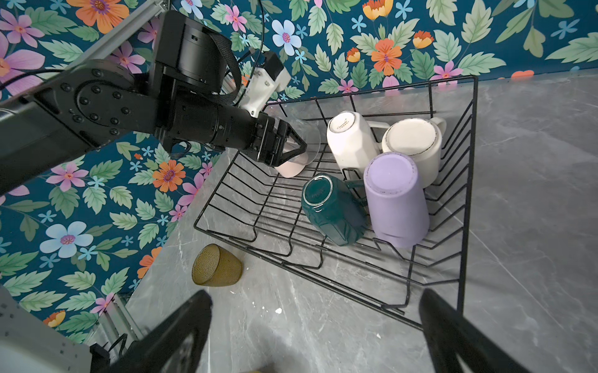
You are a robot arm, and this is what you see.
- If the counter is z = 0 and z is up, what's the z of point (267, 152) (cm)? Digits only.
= 19.6
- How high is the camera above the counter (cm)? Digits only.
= 37.0
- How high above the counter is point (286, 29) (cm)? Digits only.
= 20.2
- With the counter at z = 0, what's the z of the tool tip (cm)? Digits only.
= 27.4
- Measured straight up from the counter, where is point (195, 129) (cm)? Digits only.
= 28.2
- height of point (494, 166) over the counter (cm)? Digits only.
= 0.0
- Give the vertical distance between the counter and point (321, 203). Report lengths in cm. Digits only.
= 14.0
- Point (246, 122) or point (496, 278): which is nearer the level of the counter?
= point (496, 278)
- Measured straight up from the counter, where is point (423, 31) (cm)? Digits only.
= 11.7
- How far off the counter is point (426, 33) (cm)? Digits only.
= 11.2
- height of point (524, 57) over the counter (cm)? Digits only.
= 3.6
